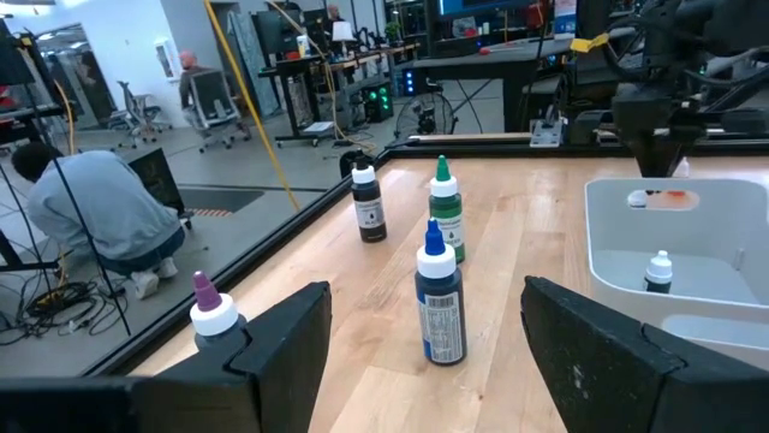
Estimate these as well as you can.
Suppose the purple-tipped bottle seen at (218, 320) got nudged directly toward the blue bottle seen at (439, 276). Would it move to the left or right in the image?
right

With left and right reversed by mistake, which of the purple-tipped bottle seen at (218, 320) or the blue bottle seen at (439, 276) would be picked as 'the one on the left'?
the blue bottle

